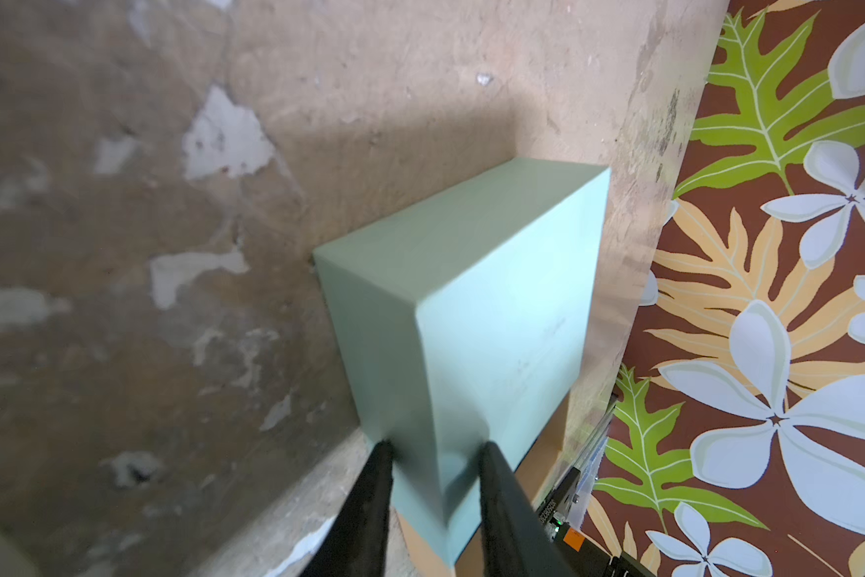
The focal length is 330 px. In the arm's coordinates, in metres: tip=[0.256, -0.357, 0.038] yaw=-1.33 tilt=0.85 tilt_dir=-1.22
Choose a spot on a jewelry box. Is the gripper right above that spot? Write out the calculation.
Jewelry box: at (502, 301)
Spot straight below the gripper: (438, 463)
Offset right in the picture ~ 0.012 m
Offset up in the picture ~ 0.048 m
Picture right, in the arm's axes = (cos(yaw), sin(yaw)) = (cos(-1.33), sin(-1.33)) = (0.238, -0.971)
Picture up, in the arm's axes = (-sin(yaw), cos(yaw)) = (0.971, 0.238)
Move = offset right * picture right + offset up * picture up = 0.012 * (0.238, -0.971) + 0.048 * (0.971, 0.238) = (0.049, 0.000) m
Target = tip + move = (0.256, -0.357) + (0.049, 0.000) = (0.305, -0.357) m
Length of the move = sqrt(0.049**2 + 0.000**2) = 0.049 m
Lined up (within 0.02 m)? 0.049 >= 0.02, so no
